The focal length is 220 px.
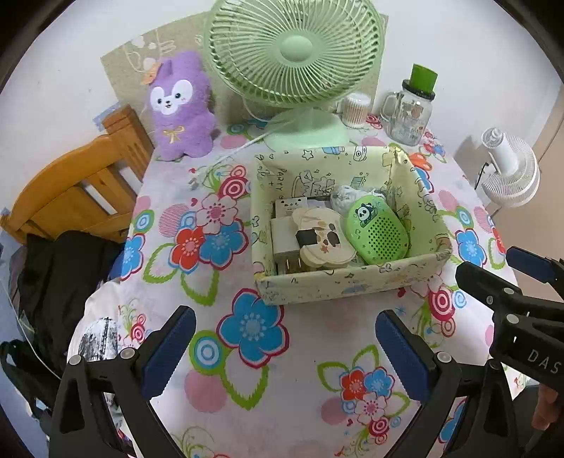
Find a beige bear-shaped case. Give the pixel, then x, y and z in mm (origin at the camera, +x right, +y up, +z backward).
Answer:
[324,240], at (42, 6, -222)

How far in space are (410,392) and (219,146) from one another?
0.464 m

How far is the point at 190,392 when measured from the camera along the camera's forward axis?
20.3cm

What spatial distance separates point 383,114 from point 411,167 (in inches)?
10.50

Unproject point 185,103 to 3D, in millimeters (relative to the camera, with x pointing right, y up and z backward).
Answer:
(-174, 253, -292)

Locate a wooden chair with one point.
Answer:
(78, 190)

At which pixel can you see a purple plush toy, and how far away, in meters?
(180, 106), 0.291 meters

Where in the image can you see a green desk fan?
(293, 56)

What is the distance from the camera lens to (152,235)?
30.8cm

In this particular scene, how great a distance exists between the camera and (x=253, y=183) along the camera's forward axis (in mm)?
215

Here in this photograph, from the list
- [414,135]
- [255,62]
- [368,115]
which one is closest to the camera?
[255,62]

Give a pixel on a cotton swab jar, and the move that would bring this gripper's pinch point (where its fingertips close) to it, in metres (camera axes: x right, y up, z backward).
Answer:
[356,109], offset (0.152, 0.321, -0.239)

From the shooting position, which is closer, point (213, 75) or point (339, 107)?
point (213, 75)

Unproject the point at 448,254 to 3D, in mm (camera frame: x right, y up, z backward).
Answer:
(160, -9, -165)

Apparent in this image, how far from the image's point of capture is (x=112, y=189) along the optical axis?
0.459 metres

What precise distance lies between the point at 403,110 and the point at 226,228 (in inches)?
15.92

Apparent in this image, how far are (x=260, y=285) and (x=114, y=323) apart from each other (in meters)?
0.460

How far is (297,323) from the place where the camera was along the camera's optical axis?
0.241 m

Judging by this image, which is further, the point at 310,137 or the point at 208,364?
the point at 310,137

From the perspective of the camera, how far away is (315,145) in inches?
13.99

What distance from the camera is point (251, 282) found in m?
0.266

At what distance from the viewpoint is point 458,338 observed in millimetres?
210

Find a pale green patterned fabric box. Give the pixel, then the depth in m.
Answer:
(338,284), 0.179 m
